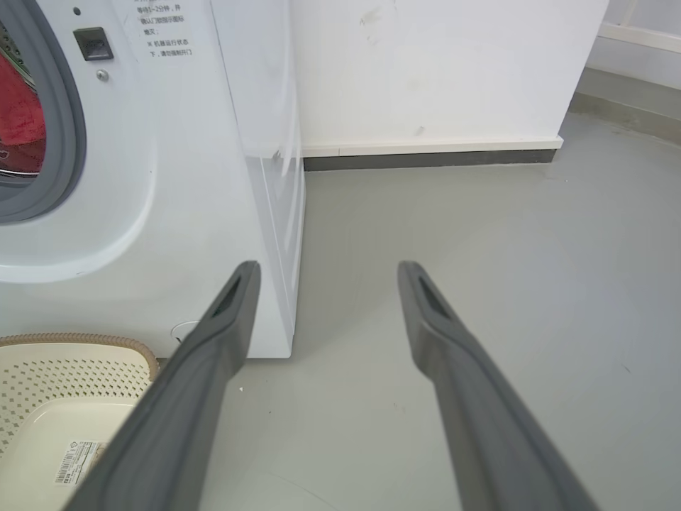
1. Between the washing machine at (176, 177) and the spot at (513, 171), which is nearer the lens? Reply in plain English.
Comparing how far the spot at (513, 171) and the washing machine at (176, 177) are from the camera, the nearer is the washing machine at (176, 177).
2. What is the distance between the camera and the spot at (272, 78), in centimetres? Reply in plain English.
In camera coordinates, the spot at (272, 78) has a depth of 44.8 centimetres.
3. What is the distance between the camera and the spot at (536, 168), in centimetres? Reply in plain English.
Looking through the camera, the spot at (536, 168) is about 98.3 centimetres away.
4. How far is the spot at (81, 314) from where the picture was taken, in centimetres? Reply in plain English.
Relative to the camera, the spot at (81, 314) sits at a depth of 46.7 centimetres.
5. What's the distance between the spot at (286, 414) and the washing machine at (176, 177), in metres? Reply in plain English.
The segment joining the spot at (286, 414) and the washing machine at (176, 177) has a length of 0.391 metres.
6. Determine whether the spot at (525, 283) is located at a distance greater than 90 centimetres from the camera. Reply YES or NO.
NO
